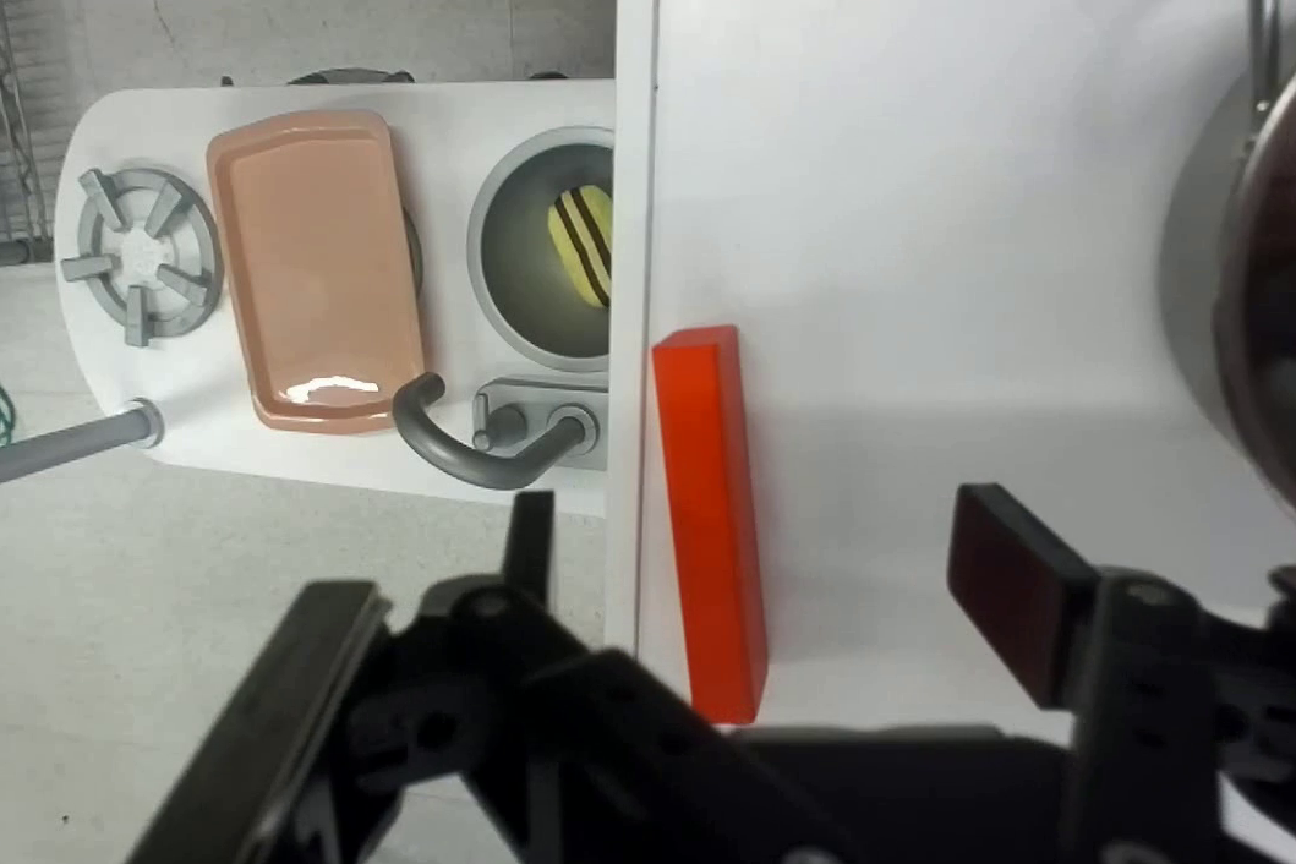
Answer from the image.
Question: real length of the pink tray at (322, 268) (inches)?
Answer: I'd say 9.2 in.

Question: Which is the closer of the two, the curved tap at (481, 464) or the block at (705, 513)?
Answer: The block, I think.

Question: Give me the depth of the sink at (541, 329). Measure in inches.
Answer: Looks like 25.5 in.

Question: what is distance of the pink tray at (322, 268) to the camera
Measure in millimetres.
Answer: Estimated at 658 mm.

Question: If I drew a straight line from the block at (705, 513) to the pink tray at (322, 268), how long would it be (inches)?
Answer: 20.9 in or so.

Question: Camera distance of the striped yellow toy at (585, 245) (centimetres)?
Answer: 63.9 cm or so.

